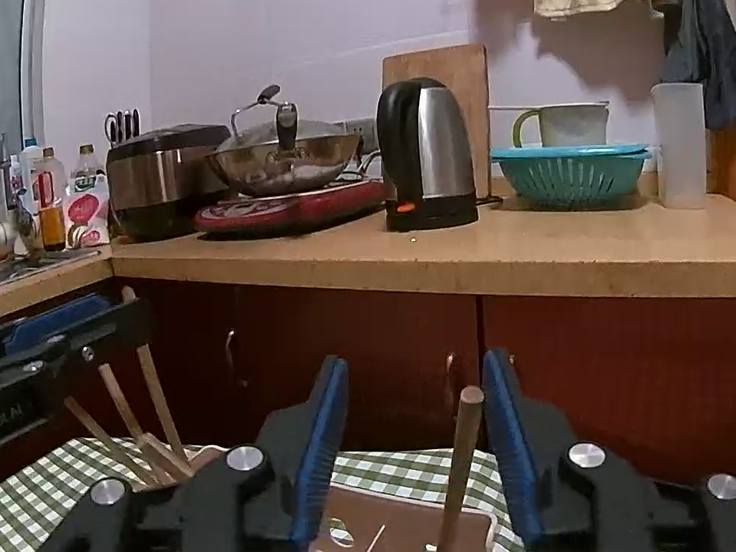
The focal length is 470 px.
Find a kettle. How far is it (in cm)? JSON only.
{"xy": [420, 126], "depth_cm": 67.4}
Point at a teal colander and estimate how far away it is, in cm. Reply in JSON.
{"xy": [569, 178], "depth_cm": 73.0}
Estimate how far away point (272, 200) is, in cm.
81.3
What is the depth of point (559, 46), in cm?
93.1
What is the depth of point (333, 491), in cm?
23.1
